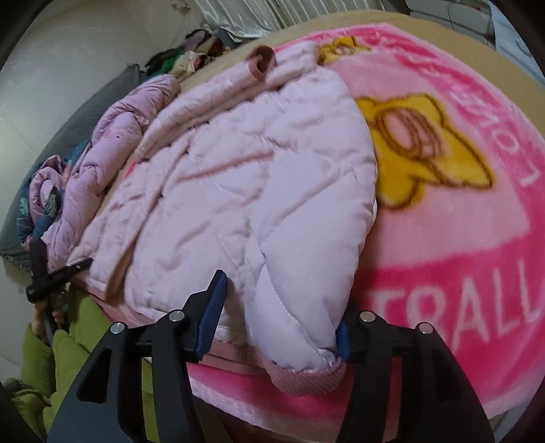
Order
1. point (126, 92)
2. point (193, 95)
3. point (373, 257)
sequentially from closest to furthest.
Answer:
1. point (373, 257)
2. point (193, 95)
3. point (126, 92)

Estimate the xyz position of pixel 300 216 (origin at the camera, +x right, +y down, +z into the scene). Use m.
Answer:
(0.016, -0.004, 0.111)

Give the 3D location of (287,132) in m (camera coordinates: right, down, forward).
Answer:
(0.016, -0.091, 0.192)

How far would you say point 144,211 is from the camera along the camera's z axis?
26.5 cm

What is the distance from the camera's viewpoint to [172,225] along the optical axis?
0.195 meters

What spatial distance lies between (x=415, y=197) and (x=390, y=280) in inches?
2.63

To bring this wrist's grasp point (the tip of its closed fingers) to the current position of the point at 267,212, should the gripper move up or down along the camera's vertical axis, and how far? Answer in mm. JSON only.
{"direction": "up", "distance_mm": 44}

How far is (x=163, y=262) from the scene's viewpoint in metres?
0.168

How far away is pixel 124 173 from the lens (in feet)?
2.276

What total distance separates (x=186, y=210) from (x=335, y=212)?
15.2cm

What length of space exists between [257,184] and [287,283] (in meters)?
0.103

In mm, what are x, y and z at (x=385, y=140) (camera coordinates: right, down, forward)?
(111, -82, 169)

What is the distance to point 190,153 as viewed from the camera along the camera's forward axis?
0.295 metres

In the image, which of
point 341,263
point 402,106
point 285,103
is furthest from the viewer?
point 285,103

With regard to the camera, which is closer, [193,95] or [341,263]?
[341,263]

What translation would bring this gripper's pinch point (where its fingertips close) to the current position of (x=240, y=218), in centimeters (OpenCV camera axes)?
(-2.4, -4.1, 2.7)

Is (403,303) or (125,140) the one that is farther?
(125,140)

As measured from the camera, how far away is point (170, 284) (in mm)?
152

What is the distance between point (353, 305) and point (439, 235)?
86mm

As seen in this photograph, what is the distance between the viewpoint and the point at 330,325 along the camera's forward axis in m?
0.074

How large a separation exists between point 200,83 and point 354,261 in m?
1.263

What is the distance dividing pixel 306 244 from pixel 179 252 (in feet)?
0.387

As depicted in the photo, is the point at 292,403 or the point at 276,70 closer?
the point at 292,403

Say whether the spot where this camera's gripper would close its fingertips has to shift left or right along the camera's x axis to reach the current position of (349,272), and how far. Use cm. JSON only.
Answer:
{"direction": "right", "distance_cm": 3.4}

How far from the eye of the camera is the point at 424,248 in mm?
111

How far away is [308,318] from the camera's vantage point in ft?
0.249

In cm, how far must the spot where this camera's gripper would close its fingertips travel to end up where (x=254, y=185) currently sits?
8.2
